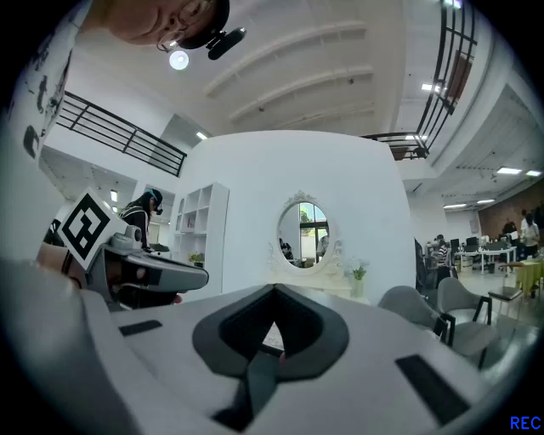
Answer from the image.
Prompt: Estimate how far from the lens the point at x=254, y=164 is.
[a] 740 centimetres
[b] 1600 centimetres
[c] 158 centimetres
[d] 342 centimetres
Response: [c] 158 centimetres

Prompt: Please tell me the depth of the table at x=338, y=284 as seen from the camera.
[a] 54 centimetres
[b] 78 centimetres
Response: [b] 78 centimetres

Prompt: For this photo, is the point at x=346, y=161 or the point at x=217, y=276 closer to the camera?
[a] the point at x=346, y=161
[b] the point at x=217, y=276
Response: [a] the point at x=346, y=161

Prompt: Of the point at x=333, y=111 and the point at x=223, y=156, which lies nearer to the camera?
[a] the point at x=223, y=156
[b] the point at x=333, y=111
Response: [a] the point at x=223, y=156

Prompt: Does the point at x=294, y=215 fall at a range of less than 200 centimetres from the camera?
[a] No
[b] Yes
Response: [b] Yes

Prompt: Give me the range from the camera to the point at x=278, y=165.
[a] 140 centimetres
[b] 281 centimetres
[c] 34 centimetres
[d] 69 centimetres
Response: [a] 140 centimetres

